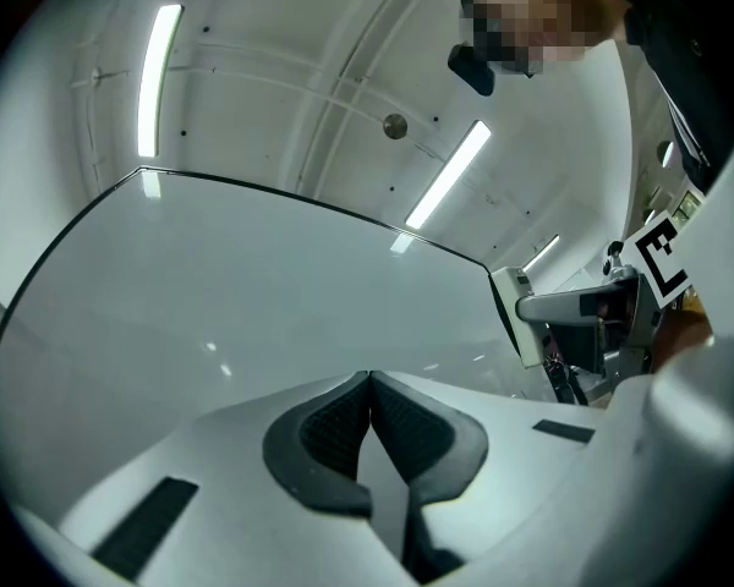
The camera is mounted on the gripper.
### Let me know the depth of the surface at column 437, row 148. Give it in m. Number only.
1.83

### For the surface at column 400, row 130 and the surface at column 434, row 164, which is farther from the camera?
surface at column 434, row 164

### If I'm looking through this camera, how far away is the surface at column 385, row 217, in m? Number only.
2.59

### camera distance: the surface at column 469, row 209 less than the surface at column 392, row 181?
No

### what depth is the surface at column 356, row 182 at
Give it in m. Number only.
2.08

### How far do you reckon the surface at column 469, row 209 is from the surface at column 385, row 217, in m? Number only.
1.41

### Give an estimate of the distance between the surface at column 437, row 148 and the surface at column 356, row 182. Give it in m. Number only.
1.11

